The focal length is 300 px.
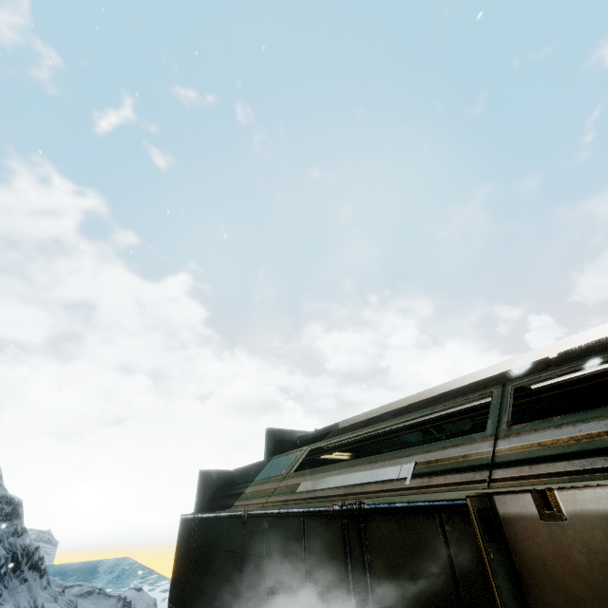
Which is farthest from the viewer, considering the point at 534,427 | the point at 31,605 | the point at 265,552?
the point at 31,605

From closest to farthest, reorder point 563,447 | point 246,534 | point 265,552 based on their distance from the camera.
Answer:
point 563,447 < point 265,552 < point 246,534

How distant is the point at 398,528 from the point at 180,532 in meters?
6.40

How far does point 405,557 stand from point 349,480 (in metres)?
1.32

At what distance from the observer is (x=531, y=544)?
1.85 meters

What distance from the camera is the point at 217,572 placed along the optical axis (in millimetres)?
4688

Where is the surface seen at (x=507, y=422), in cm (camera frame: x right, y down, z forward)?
(174, 101, 259)

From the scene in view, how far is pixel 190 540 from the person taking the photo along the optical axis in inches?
236

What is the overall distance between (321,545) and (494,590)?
170cm

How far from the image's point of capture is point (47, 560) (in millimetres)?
39812

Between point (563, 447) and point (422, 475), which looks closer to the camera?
point (563, 447)

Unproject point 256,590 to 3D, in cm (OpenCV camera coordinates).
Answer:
(-59, 349, 371)

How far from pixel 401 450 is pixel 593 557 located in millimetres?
1799

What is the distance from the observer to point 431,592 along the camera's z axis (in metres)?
2.03

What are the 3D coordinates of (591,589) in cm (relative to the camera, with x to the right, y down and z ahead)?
(150, 149, 159)

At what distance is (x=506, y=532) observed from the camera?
1.98m

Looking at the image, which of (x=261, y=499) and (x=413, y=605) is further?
(x=261, y=499)

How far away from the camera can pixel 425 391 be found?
604 cm

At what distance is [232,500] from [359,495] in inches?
151

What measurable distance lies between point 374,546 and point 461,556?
0.79m

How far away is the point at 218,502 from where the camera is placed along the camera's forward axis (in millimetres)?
6395

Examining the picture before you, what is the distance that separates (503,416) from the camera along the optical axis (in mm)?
2682

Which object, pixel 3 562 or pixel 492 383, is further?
pixel 3 562
